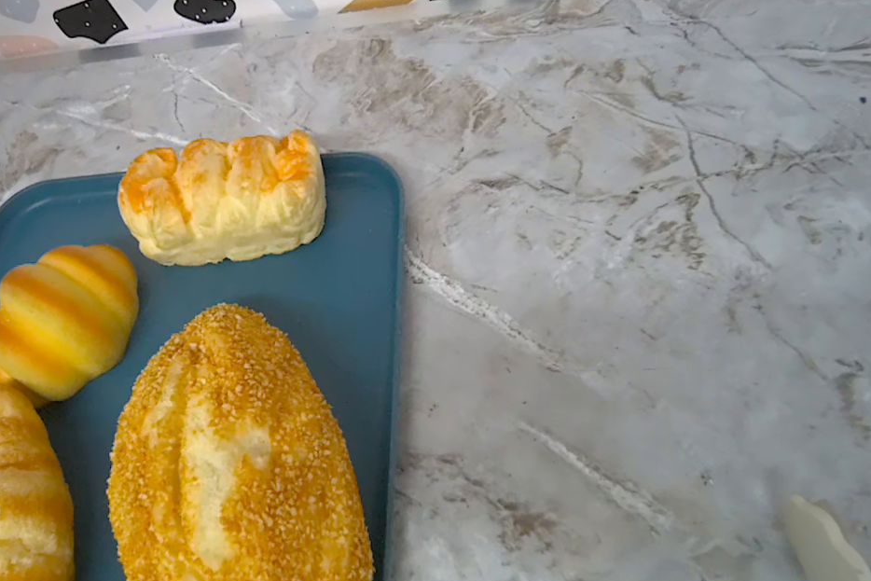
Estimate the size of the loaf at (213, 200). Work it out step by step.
Physical size ≈ 10.9 cm
Edges: (120, 211), (323, 188)
Size in the image = √((323 − 120)² + (211 − 188)²) = 204 px
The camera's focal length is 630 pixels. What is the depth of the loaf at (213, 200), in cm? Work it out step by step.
Depth = focal length × physical size ÷ size in the image = 630 × 10.9 ÷ 204 = 33.7 cm
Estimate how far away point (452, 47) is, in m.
0.41
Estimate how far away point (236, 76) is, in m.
0.44
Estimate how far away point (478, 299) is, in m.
0.32
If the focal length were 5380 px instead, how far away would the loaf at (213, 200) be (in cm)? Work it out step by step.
Depth = focal length × physical size ÷ size in the image = 5380 × 10.9 ÷ 204 = 287.5 cm
